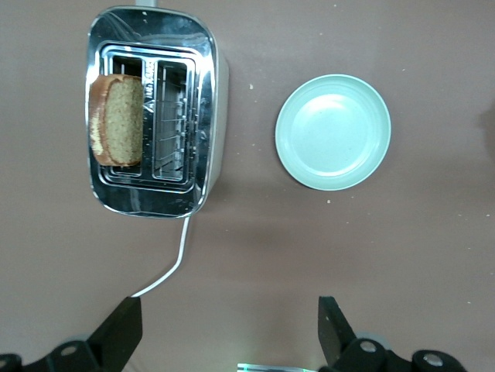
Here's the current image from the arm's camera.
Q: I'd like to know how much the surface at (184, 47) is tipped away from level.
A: 4 deg
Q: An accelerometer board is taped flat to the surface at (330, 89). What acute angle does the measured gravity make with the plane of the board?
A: 68 deg
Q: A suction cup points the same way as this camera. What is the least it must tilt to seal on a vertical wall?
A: 77 deg
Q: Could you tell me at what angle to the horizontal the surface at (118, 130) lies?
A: 84 deg
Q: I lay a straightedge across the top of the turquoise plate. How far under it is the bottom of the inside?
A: 1.7 centimeters
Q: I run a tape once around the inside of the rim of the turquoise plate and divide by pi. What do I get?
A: 18.6 centimeters
